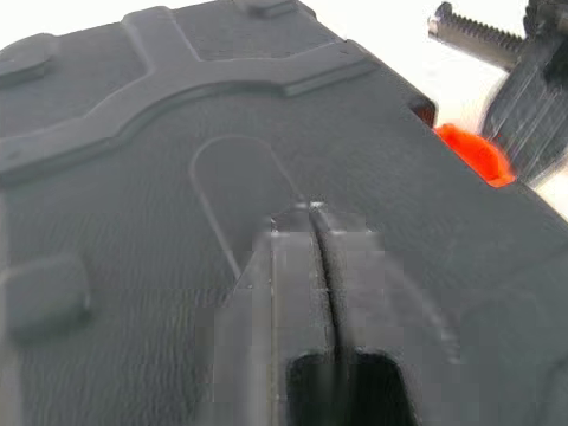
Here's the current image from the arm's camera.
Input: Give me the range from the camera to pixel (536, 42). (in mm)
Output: 167 mm
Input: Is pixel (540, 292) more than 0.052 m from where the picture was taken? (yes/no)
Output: yes
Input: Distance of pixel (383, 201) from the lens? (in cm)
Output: 12 cm
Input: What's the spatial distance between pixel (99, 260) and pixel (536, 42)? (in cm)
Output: 16 cm
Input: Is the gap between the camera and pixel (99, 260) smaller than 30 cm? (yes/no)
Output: yes
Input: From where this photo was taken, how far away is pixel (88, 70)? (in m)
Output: 0.17 m
